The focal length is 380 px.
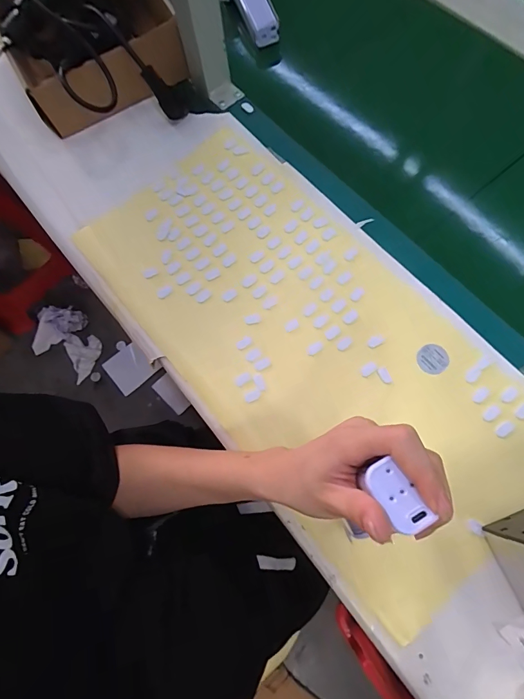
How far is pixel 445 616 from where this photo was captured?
1.050 feet

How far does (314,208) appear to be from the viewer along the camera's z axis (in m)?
0.435

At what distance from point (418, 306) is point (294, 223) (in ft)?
0.536

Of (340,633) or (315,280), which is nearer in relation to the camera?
(315,280)

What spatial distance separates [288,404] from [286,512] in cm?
9.8

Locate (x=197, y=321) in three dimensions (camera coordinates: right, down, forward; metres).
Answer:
(-0.070, -0.030, 0.412)

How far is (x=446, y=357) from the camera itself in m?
0.375

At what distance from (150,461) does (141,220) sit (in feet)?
0.884

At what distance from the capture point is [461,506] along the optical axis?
0.339 metres

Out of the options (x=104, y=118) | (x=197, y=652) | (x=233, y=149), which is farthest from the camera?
(x=104, y=118)

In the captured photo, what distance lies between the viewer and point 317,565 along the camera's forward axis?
1.115 feet

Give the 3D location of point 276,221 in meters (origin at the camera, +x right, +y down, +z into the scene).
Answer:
(0.017, -0.148, 0.439)

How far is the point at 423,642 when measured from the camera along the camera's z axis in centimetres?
31.5

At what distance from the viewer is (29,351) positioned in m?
1.273

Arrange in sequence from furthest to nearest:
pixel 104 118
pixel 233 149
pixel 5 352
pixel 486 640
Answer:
pixel 5 352 > pixel 104 118 > pixel 233 149 > pixel 486 640

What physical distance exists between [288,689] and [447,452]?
93.9 centimetres

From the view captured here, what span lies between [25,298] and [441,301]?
1.384 meters

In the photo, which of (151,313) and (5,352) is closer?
(151,313)

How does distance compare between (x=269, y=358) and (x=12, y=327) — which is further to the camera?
(x=12, y=327)

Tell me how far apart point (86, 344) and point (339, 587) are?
1148 millimetres

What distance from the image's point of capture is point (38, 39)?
498mm

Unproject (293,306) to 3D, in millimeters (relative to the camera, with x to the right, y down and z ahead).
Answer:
(33, -46, 402)

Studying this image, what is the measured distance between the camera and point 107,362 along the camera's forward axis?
1207 mm
